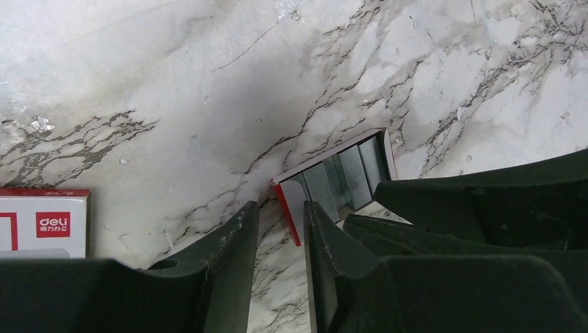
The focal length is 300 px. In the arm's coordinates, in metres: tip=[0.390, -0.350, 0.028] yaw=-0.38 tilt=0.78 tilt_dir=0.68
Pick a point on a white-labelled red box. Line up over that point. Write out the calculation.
White-labelled red box: pixel (44, 214)
Spot straight below the gripper: (281, 207)
Error right in the picture ≈ -0.093 m
Error up in the picture ≈ 0.011 m (as if seen from straight overhead; perspective puts the point's pixel below the landing spot)
Picture right, in the arm's axes = (cos(yaw), sin(yaw)) = (cos(-0.38), sin(-0.38)) = (0.929, -0.371)
Picture up, in the arm's axes = (-sin(yaw), cos(yaw)) = (0.371, 0.929)
Move = error right * picture right + error up * picture up = -0.093 * (0.929, -0.371) + 0.011 * (0.371, 0.929) = (-0.082, 0.045) m
New position = tip + move = (0.390, -0.350) + (-0.082, 0.045) = (0.308, -0.305) m
Length of the move = sqrt((-0.082)^2 + 0.045^2) = 0.094 m
Already lined up (within 0.02 m)? 0.094 >= 0.02, so no
